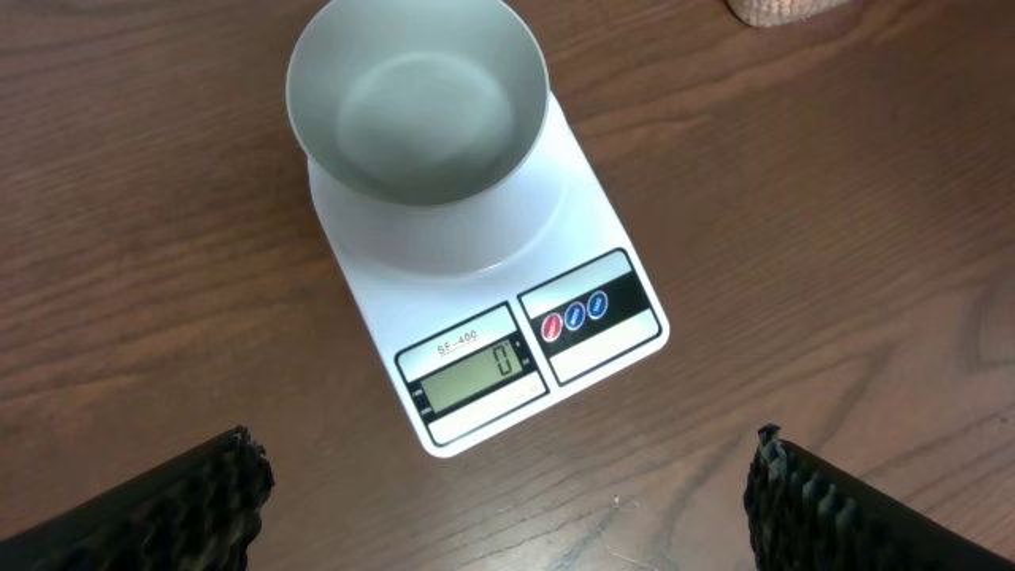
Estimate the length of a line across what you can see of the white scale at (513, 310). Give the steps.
Real size: about 15.0 cm
Edge pixels: (364, 317), (608, 202)
Size in the image = sqrt((608 - 364)^2 + (317 - 202)^2) = 270 px
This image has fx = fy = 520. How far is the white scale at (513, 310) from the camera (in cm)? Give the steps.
Distance from the camera = focal length * real size / size in the image = 520 * 15.0 / 270 = 28.9 cm
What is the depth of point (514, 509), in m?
0.28
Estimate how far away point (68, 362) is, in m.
0.28
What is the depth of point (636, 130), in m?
0.33
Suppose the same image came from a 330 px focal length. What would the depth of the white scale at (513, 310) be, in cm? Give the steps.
Distance from the camera = focal length * real size / size in the image = 330 * 15.0 / 270 = 18.3 cm
